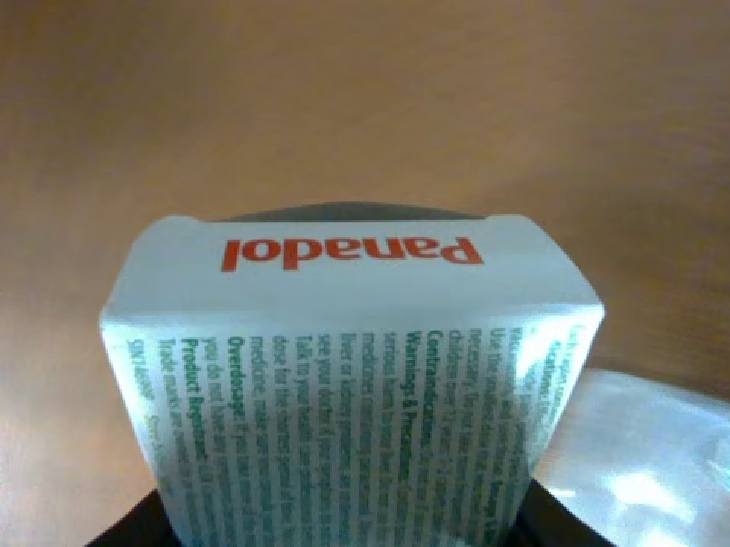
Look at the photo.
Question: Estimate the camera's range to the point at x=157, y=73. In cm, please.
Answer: ~24.2 centimeters

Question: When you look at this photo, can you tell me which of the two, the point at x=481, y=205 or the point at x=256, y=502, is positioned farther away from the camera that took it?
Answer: the point at x=481, y=205

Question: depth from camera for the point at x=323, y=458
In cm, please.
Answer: ~5.5 centimeters

